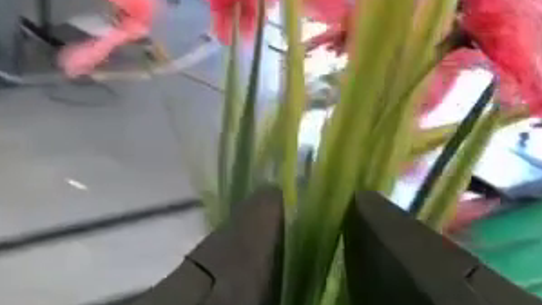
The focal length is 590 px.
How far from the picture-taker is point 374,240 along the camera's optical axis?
0.085m

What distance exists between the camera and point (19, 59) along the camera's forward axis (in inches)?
118.33

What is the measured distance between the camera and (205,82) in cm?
326.1

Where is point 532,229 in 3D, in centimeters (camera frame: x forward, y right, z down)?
(70.4, 30.4, 8.9)

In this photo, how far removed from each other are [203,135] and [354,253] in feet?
8.639

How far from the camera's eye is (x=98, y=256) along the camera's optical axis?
184.1cm

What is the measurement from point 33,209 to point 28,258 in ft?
0.850

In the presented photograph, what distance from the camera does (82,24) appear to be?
3.451 metres

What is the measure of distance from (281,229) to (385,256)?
19 millimetres

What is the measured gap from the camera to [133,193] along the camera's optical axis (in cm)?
218.0

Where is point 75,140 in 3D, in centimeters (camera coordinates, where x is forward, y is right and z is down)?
(245.1, -83.1, -5.1)

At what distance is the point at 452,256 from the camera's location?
7.9 centimetres

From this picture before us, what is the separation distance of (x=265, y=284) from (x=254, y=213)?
2.3cm

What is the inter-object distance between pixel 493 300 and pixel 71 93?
2.966 m

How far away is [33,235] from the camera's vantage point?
1873 millimetres

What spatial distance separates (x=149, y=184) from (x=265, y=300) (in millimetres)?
2239

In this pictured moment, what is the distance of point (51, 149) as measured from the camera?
236.1 cm

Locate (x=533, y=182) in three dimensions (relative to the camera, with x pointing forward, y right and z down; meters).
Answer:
(0.778, 0.339, 0.038)
